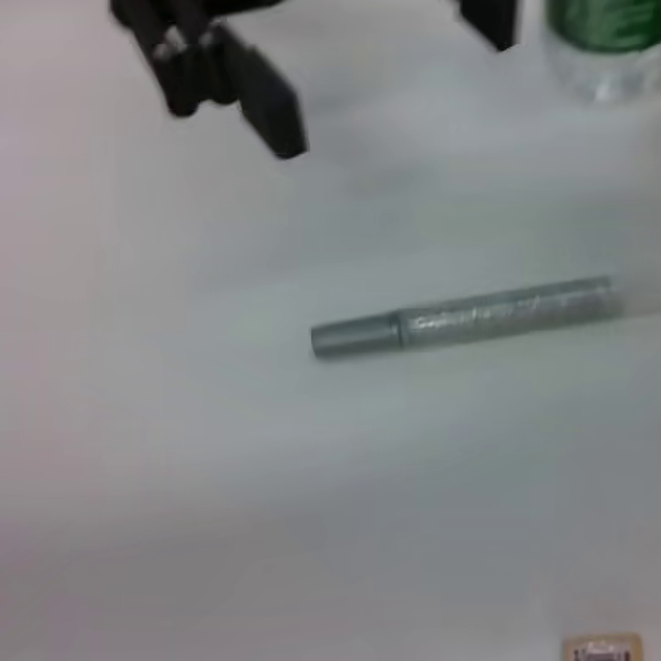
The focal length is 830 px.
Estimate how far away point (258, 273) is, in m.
0.336
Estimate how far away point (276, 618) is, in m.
0.263
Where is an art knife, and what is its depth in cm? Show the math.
Location: (468, 317)
Edges: (312, 344), (659, 289)
Size in pixels = sqrt((659 - 312)^2 + (344 - 289)^2) = 351 px
Physical size ≈ 13.1 cm
Depth = focal length * physical size / size in pixels = 830 * 13.1 / 351 = 31.0 cm
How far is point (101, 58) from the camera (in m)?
0.416
